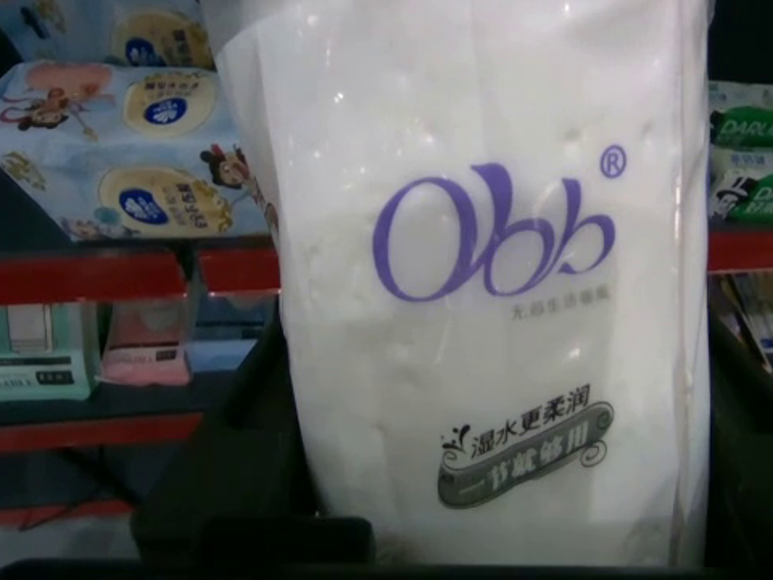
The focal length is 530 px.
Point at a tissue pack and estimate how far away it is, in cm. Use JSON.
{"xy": [111, 137], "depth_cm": 30.0}
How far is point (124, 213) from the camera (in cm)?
34.3
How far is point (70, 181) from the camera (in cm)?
31.4
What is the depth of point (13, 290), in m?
0.387
